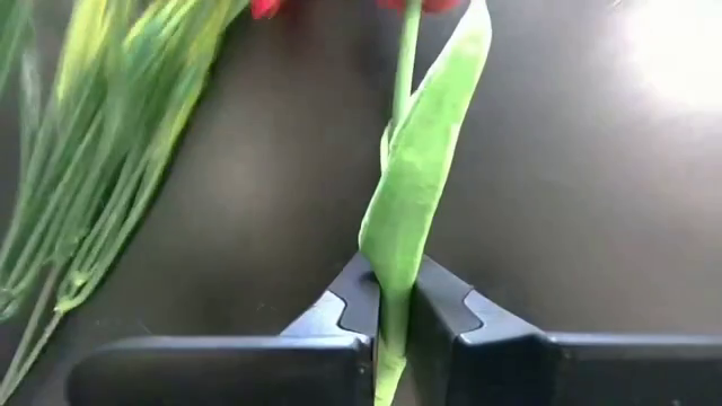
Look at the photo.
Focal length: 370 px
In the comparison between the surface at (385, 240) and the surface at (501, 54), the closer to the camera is the surface at (385, 240).
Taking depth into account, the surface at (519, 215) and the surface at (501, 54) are 2 inches apart.
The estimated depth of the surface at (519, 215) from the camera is 5 inches.
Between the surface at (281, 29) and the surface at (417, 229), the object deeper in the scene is the surface at (281, 29).
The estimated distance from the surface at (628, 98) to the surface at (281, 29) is 5 inches.
